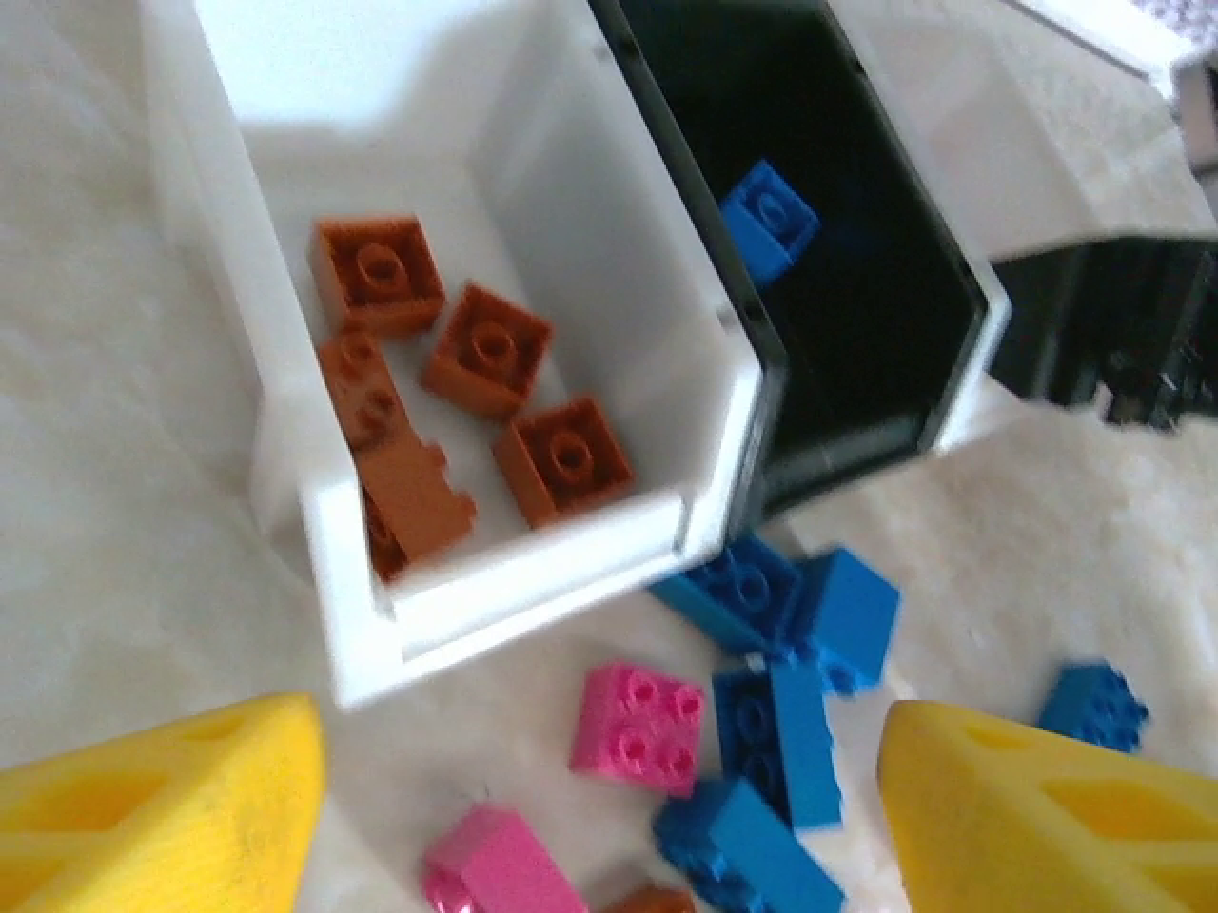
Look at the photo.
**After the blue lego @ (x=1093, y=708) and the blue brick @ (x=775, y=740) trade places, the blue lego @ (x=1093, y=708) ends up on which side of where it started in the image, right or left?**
left

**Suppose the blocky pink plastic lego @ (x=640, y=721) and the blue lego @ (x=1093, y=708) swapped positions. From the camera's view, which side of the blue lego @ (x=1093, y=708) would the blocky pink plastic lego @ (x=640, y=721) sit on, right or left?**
right

